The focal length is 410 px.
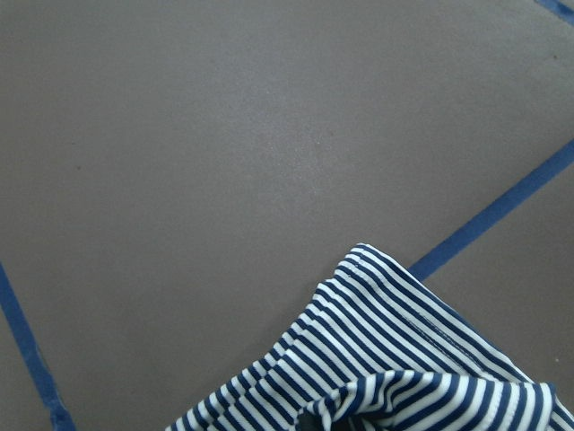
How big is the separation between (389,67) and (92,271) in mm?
230

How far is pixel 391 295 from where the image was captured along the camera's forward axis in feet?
0.708

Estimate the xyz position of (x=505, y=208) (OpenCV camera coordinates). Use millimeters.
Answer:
(122, -3, 233)

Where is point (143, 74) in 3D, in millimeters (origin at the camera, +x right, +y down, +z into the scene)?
(-106, -102, 303)

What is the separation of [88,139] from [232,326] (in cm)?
16.8

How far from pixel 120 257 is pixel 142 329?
1.84 inches

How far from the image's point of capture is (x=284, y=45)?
0.298 meters

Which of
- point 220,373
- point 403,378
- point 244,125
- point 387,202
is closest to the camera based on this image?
point 403,378

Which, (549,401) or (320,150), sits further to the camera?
(320,150)

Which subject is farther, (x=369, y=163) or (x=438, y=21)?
(x=438, y=21)

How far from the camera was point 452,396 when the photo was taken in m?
0.177

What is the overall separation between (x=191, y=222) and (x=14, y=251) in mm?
114

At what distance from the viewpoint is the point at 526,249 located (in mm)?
223

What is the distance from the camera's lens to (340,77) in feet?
0.924

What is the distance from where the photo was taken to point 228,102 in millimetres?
285

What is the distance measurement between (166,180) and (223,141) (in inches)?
1.78

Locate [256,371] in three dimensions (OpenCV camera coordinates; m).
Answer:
(-0.016, 0.078, 0.206)

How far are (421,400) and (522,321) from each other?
2.90 inches

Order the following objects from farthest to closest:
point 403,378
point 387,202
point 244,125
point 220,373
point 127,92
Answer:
point 127,92
point 244,125
point 387,202
point 220,373
point 403,378

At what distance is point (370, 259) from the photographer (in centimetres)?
22.6

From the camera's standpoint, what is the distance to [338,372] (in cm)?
20.1

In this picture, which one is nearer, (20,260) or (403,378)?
(403,378)

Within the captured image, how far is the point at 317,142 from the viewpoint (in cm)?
26.4
